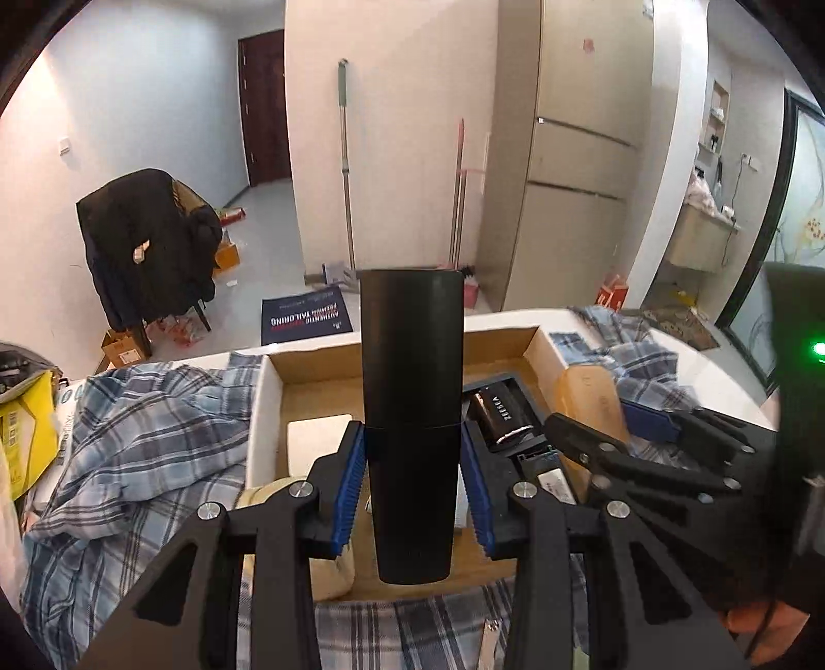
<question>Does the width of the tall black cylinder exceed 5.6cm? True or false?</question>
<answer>false</answer>
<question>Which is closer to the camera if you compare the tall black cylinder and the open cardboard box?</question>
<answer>the tall black cylinder</answer>
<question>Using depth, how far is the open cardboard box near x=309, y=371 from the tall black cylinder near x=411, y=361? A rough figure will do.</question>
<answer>18cm</answer>
